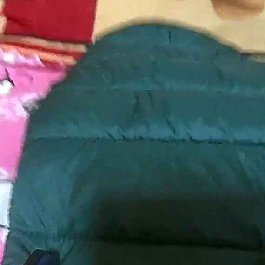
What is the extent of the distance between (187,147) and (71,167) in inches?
2.16

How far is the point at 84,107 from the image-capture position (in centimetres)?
15.0

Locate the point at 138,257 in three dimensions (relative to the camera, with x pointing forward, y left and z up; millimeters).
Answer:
(108, -1, -50)

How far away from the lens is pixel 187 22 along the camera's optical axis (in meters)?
0.338

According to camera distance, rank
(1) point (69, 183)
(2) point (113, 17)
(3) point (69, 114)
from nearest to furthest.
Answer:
(1) point (69, 183) < (3) point (69, 114) < (2) point (113, 17)

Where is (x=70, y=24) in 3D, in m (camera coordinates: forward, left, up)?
(0.353, 0.083, 0.143)

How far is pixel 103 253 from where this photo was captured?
0.111 metres

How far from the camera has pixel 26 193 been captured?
13.2 centimetres

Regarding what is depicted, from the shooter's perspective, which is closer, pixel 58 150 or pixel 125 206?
pixel 125 206

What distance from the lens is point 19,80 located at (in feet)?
1.202

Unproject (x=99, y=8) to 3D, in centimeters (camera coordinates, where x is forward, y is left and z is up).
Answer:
(35.1, 4.7, 16.2)

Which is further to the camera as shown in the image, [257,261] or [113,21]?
[113,21]

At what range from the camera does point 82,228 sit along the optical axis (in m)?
0.118

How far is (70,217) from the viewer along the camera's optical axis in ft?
0.398

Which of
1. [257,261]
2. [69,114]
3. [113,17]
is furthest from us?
[113,17]

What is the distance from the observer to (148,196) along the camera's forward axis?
0.390ft

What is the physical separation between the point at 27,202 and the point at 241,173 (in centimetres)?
10.1

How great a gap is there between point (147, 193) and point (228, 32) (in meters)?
0.285

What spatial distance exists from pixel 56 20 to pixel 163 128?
287 mm

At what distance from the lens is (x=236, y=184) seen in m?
0.118

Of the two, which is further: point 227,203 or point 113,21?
point 113,21

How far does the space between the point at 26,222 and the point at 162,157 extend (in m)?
0.072

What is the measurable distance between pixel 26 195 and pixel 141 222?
5.9 cm
